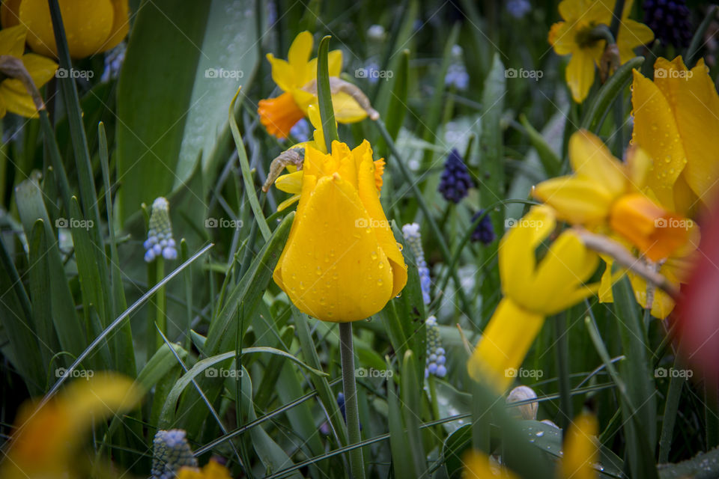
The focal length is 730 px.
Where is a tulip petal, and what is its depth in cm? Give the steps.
Location: (379, 215)
Opposite edges: (358, 146), (401, 290)
Size in pixels = sqrt((401 - 358)^2 + (290 - 146)^2) = 150 px
Real size ≈ 4.3 cm
Depth = focal length * real size / size in pixels = 730 * 4.3 / 150 = 20.9 cm
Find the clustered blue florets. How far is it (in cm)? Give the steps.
Location: (419, 257)
Opposite edges: (410, 223), (428, 303)
Size in pixels = sqrt((428 - 410)^2 + (303 - 223)^2) = 82 px
Real size ≈ 3.6 cm
Depth = focal length * real size / size in pixels = 730 * 3.6 / 82 = 32.0 cm
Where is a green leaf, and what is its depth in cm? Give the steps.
Location: (326, 93)
Opposite edges: (321, 40), (330, 152)
Size in pixels = sqrt((330 - 321)^2 + (152 - 40)^2) = 112 px
Real size ≈ 3.8 cm
Depth = focal length * real size / size in pixels = 730 * 3.8 / 112 = 24.8 cm
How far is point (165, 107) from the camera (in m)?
0.421
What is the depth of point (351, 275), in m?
0.203
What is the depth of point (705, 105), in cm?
21.1
